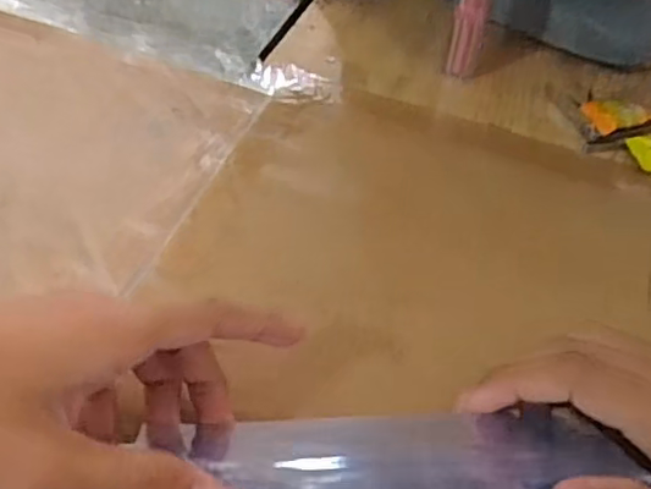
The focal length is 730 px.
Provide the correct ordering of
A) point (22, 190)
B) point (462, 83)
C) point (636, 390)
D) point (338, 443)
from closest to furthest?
1. point (636, 390)
2. point (338, 443)
3. point (22, 190)
4. point (462, 83)

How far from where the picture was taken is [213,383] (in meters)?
0.283

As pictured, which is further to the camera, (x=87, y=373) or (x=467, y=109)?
(x=467, y=109)

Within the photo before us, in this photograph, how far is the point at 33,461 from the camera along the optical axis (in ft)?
0.639

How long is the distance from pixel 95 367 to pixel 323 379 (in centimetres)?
12.0

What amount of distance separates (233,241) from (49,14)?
24.3 cm

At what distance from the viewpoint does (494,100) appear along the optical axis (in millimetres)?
456

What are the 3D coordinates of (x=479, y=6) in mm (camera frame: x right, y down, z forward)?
(89, -137, 434)

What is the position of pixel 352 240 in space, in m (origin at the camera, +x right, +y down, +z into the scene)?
(0.014, -0.002, 0.379)

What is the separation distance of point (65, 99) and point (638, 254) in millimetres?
327

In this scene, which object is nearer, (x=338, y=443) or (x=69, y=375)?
(x=69, y=375)

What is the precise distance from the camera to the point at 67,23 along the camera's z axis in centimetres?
48.0

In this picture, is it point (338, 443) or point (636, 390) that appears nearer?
point (636, 390)

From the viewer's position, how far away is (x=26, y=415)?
0.198m

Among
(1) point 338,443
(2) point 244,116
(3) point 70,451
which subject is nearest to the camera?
(3) point 70,451

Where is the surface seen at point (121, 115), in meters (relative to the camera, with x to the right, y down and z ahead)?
(-0.117, -0.074, 0.414)

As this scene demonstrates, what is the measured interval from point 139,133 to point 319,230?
0.117 meters

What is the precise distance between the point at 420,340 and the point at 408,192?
103mm

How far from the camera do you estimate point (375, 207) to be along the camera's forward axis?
39.6 centimetres

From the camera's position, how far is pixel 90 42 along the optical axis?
1.517 ft

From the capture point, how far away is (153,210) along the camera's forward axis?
36.7 cm

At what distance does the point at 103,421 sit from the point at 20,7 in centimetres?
33.4

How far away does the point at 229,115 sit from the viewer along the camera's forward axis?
41.9cm
